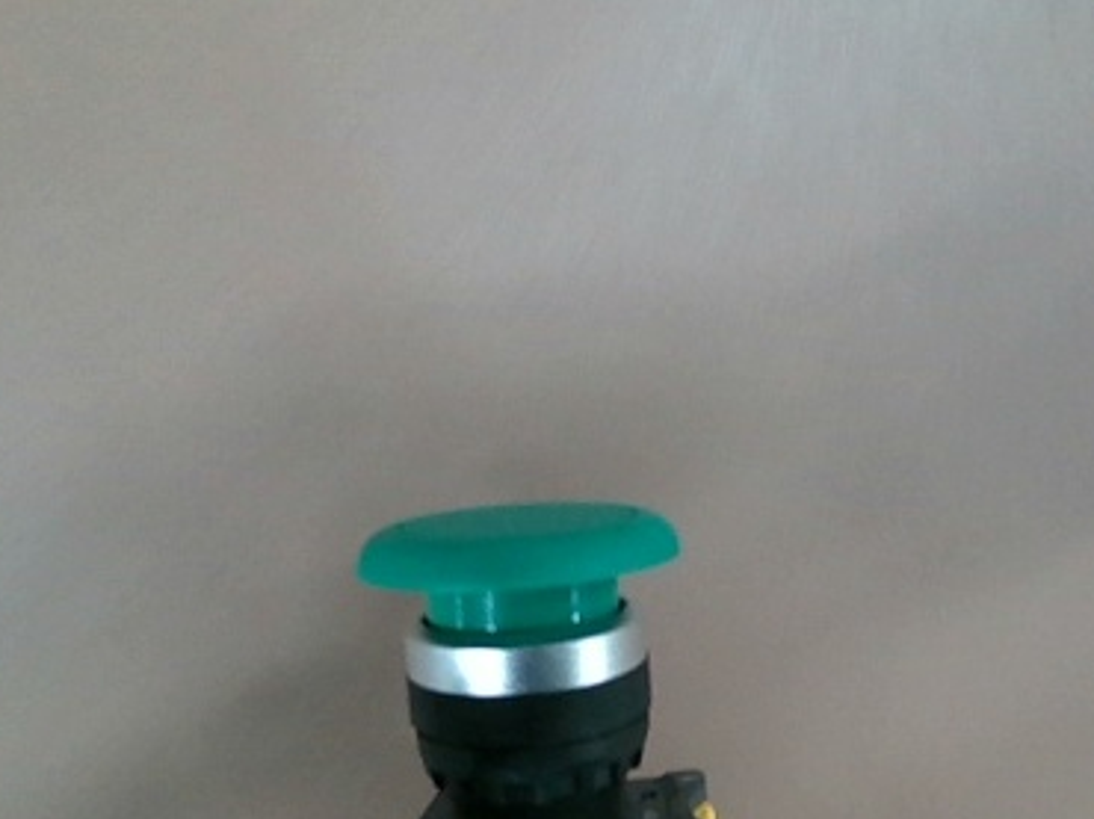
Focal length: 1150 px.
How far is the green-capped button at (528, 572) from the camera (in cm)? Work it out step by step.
True size ≈ 3.4 cm
Endpoints: (359, 572), (637, 572)
Size in pixels = 637 − 359 = 278 px
Depth = focal length × true size / size in pixels = 1150 × 3.4 / 278 = 14.1 cm
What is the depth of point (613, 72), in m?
0.245
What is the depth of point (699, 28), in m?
0.243
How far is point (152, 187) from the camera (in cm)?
24.6
